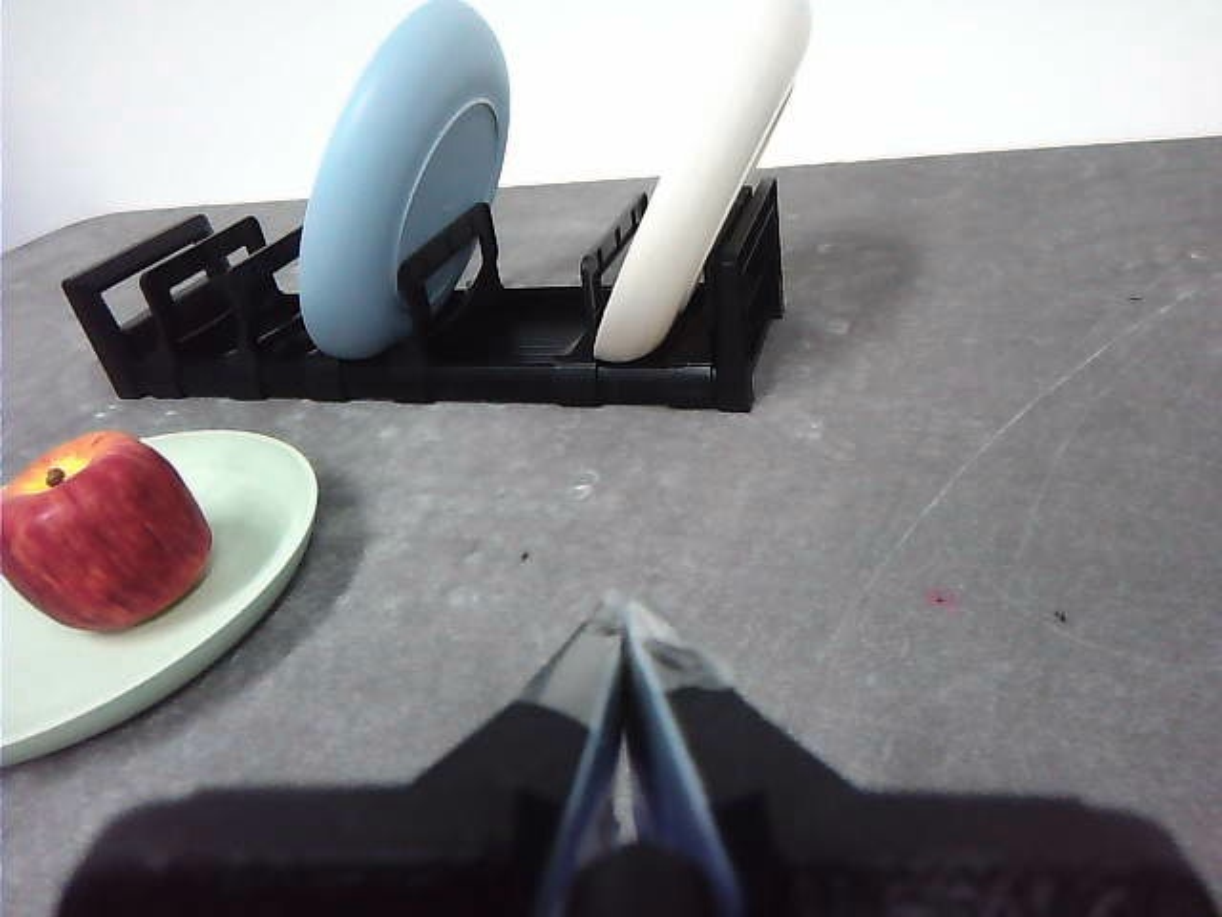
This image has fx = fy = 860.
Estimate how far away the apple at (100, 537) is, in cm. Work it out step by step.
Actual size ≈ 7.2 cm
Edges: (43, 457), (155, 614)
Size in the image = √((155 - 43)² + (614 - 457)²) = 193 px
Depth = focal length × actual size / size in the image = 860 × 7.2 / 193 = 32.1 cm
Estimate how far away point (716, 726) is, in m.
0.091
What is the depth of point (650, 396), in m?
0.440
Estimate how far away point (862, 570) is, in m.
0.317
